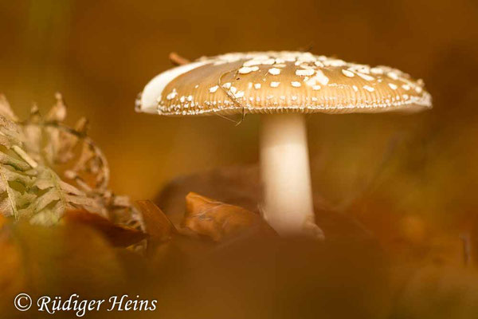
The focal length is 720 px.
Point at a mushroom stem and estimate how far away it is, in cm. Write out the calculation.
Pixel: (286, 176)
Opposite edges: (280, 114), (294, 235)
Size in pixels = sqrt((294 - 280)^2 + (235 - 114)^2) = 122 px
Real size ≈ 3.9 cm
Distance = focal length * real size / size in pixels = 720 * 3.9 / 122 = 23.0 cm
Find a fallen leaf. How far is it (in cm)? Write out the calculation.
Pixel: (220, 219)
Opposite edges: (186, 213), (274, 231)
Size in pixels = sqrt((274 - 186)^2 + (231 - 213)^2) = 90 px
Real size ≈ 2.5 cm
Distance = focal length * real size / size in pixels = 720 * 2.5 / 90 = 20.0 cm
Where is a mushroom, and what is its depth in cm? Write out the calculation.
Pixel: (282, 112)
Opposite edges: (136, 102), (430, 107)
Size in pixels = sqrt((430 - 136)^2 + (107 - 102)^2) = 294 px
Real size ≈ 8.3 cm
Distance = focal length * real size / size in pixels = 720 * 8.3 / 294 = 20.3 cm
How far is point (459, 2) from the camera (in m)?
0.30
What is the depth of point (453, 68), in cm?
30.4
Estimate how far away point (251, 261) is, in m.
0.15
